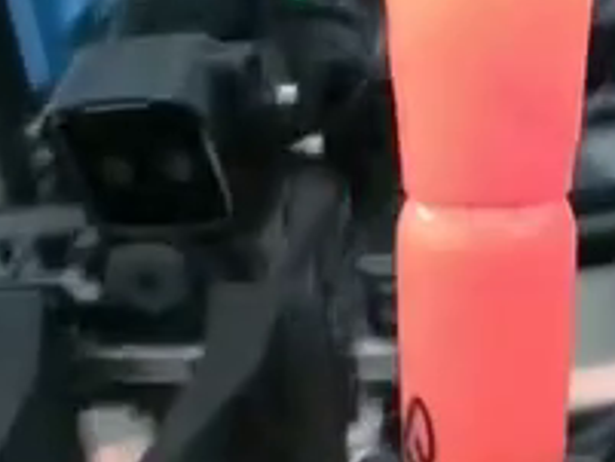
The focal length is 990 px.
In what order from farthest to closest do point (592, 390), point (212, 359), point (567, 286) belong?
point (592, 390) → point (212, 359) → point (567, 286)

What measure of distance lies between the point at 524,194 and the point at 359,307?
18.7 cm

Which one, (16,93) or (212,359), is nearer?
(212,359)

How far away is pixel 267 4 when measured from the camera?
0.324 m

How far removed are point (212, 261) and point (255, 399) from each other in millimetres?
51

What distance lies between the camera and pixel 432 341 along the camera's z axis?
8.7cm

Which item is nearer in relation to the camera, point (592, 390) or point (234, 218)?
point (234, 218)

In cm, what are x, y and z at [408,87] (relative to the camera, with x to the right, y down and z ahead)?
(0.9, -1.2, 8.6)

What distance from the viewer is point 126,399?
29.6 centimetres

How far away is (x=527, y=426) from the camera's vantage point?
0.087m

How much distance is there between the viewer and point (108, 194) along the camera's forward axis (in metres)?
0.279

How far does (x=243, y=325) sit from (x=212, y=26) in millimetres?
114

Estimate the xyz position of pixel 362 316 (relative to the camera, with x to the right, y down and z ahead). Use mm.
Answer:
(16, 24, 270)

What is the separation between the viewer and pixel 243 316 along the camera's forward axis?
248mm

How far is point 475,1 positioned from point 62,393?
0.215 metres

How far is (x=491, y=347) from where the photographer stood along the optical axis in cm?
8.5

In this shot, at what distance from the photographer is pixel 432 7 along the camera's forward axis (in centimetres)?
8.2

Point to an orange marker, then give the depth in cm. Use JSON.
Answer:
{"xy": [481, 286], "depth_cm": 8.4}
